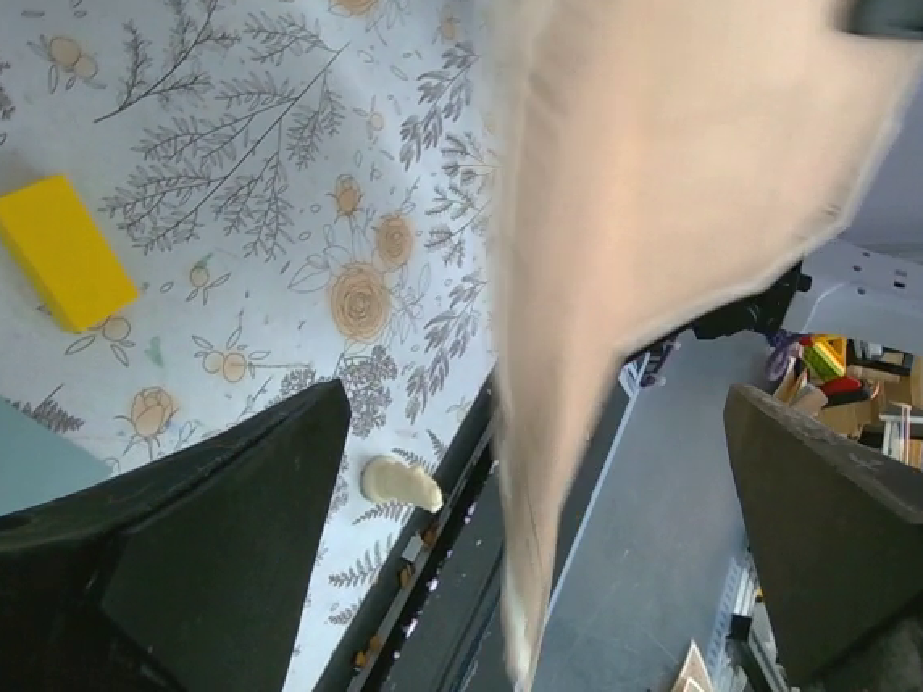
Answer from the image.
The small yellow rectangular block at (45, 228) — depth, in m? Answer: 0.233
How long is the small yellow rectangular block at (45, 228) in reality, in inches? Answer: 1.9
